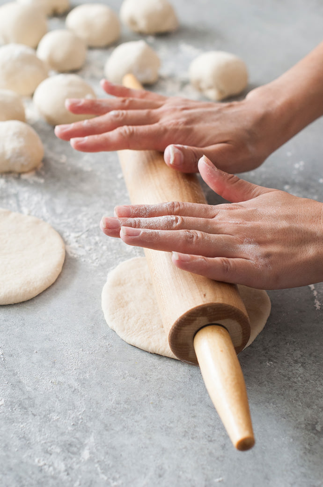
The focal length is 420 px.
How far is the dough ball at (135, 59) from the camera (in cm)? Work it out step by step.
Endpoints: (104, 65), (160, 65)
Real size ≈ 31.8 cm
Apparent size = 160 - 104 = 56 px
Distance = focal length × real size / apparent size = 420 × 31.8 / 56 = 238.5 cm
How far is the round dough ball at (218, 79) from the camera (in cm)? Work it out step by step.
Endpoints: (188, 76), (247, 76)
Real size ≈ 33.2 cm
Apparent size = 247 - 188 = 59 px
Distance = focal length × real size / apparent size = 420 × 33.2 / 59 = 236.3 cm
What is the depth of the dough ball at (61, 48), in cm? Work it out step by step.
Endpoints: (36, 50), (86, 50)
Real size ≈ 29.2 cm
Apparent size = 86 - 36 = 50 px
Distance = focal length × real size / apparent size = 420 × 29.2 / 50 = 245.3 cm
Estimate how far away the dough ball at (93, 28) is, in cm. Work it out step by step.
Endpoints: (65, 25), (120, 25)
Real size ≈ 35.2 cm
Apparent size = 120 - 65 = 55 px
Distance = focal length × real size / apparent size = 420 × 35.2 / 55 = 268.8 cm
